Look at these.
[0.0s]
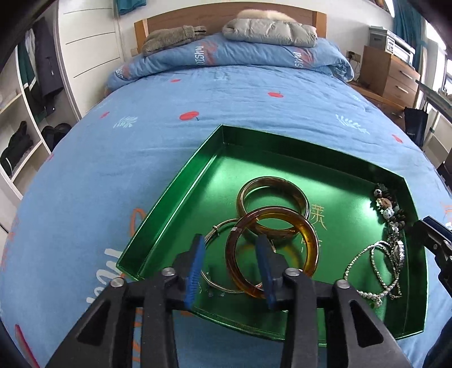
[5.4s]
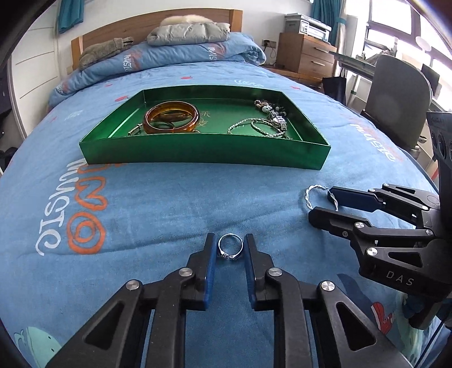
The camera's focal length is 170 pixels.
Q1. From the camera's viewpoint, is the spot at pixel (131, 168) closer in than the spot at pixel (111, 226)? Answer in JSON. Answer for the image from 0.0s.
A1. {"result": false}

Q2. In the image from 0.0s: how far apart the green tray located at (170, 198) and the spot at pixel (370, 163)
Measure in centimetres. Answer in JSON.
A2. {"result_cm": 25.8}

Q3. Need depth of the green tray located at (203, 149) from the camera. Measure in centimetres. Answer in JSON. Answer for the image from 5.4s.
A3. {"result_cm": 16.8}

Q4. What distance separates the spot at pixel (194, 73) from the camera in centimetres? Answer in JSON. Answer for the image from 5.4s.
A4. {"result_cm": 57.1}

